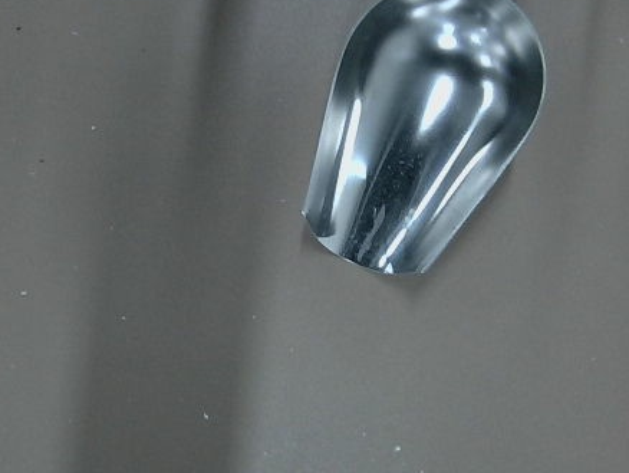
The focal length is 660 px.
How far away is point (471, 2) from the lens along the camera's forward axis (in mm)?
312

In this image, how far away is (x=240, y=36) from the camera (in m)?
0.354

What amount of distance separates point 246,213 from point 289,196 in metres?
0.025

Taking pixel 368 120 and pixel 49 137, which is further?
pixel 49 137

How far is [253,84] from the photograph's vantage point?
354 millimetres

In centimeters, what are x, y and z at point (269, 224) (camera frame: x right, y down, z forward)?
(-2.4, -0.6, 35.5)

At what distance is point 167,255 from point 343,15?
6.30 inches

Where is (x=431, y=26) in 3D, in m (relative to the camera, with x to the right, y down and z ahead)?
(0.057, -0.102, 0.320)

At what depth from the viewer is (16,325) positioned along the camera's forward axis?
1.175 ft

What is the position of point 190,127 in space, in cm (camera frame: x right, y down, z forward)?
(-6.7, -5.9, 35.5)

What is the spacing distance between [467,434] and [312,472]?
0.277 ft

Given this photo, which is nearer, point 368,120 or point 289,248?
point 368,120

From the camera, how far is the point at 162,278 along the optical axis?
35.6 cm

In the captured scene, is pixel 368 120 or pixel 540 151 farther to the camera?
pixel 540 151

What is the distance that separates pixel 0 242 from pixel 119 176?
74mm

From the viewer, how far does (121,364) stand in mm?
357

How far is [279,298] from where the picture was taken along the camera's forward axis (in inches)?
14.00

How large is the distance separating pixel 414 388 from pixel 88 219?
0.644 feet

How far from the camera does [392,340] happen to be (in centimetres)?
35.5

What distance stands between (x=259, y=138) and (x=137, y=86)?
0.072 metres

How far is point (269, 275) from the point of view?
0.355 metres
